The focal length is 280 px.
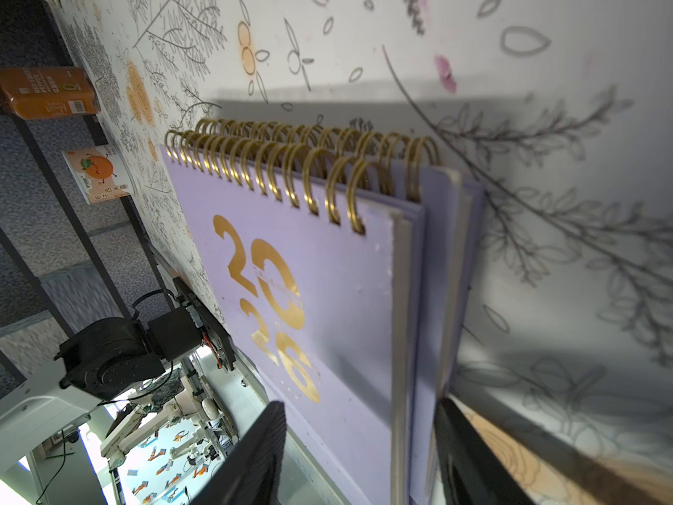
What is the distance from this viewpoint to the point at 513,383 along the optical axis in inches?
3.06

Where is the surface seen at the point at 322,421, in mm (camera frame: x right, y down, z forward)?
(-7, 86, 155)

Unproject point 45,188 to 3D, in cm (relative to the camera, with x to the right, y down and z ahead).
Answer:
(-50.6, -10.5, 53.4)

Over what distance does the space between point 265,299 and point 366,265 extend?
0.08 metres

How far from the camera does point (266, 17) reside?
0.10 metres

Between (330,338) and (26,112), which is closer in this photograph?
(330,338)

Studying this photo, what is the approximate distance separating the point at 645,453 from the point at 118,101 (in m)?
0.46

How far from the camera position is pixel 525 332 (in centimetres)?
6.9

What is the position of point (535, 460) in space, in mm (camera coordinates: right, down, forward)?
(61, 59, 82)

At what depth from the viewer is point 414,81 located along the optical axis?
0.07 m

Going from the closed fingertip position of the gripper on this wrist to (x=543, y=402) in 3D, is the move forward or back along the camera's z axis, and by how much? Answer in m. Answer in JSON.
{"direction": "back", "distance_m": 0.022}

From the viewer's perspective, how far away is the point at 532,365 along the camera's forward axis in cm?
7.1

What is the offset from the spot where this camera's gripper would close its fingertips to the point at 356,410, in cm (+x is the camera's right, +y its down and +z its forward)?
(0.1, 0.9, 2.1)

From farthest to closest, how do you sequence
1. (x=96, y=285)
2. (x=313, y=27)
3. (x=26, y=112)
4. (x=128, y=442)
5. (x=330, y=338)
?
(x=128, y=442) > (x=96, y=285) > (x=26, y=112) > (x=330, y=338) > (x=313, y=27)

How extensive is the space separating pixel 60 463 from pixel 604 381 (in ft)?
3.77

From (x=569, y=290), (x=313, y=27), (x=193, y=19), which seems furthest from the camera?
(x=193, y=19)

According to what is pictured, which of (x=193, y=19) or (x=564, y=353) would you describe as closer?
(x=564, y=353)

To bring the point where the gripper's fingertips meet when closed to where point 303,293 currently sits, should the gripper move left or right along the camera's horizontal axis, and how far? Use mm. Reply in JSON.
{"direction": "left", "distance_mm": 20}

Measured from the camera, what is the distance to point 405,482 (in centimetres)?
11.5

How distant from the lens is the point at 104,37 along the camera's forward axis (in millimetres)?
274

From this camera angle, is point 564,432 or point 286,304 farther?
point 286,304

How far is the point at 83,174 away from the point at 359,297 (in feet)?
1.67

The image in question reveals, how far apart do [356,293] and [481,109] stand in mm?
54

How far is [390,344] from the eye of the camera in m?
0.08

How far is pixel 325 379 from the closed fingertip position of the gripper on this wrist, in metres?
0.04

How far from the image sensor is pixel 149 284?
69.4cm

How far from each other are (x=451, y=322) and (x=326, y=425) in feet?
0.36
